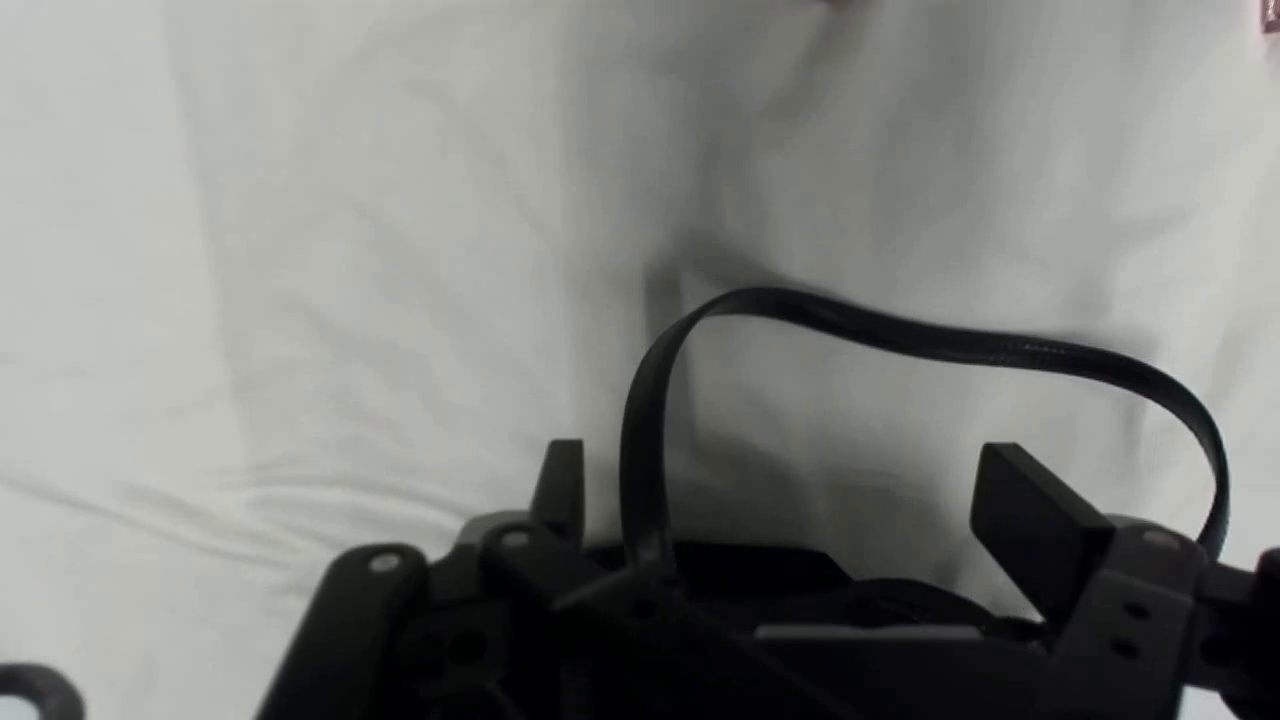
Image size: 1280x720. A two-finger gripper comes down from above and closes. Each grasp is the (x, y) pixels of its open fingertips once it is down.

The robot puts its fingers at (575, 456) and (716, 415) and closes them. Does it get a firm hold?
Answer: Yes

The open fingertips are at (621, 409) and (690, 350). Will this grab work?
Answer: No

